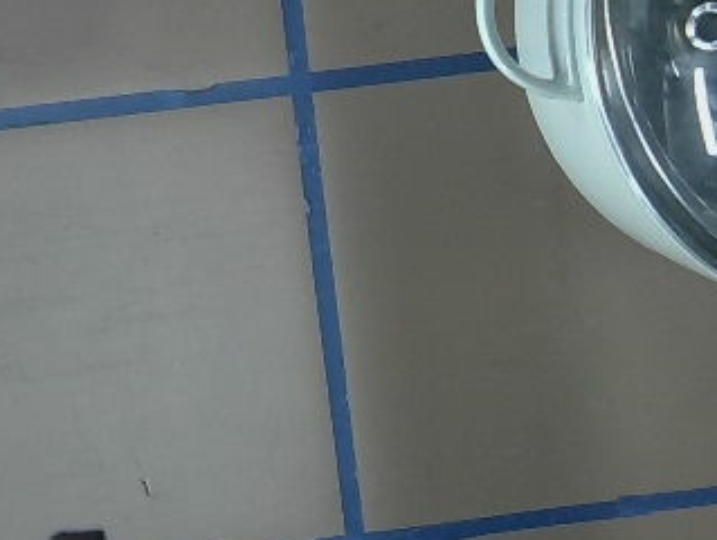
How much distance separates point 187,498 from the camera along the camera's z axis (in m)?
0.543

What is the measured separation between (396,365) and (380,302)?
34 mm

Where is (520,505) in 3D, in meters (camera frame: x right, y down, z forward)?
(0.083, 0.120, 0.551)

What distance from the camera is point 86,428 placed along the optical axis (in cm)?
53.1

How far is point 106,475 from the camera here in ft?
1.764

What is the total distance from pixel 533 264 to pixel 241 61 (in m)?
0.175

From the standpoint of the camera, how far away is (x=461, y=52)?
0.495 metres

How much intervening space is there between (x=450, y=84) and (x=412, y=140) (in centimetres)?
3.3

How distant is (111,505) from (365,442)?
5.25 inches

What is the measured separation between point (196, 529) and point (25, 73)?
24.6cm

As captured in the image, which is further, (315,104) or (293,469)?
(293,469)

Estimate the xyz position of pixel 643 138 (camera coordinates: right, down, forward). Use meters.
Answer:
(0.104, -0.048, 0.377)

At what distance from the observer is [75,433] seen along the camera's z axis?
0.532 metres

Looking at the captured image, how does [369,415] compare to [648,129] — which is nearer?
[648,129]

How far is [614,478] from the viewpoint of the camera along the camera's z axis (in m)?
0.550

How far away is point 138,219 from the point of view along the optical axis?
507 millimetres

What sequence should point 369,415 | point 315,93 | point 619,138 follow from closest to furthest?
1. point 619,138
2. point 315,93
3. point 369,415

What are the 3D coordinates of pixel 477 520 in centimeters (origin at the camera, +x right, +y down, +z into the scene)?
(6.1, 12.9, 55.2)

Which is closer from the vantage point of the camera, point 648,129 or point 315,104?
point 648,129

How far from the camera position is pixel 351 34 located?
19.31 inches

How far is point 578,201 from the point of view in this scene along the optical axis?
0.515 metres

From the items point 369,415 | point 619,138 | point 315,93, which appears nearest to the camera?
point 619,138

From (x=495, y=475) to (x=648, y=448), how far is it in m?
0.080
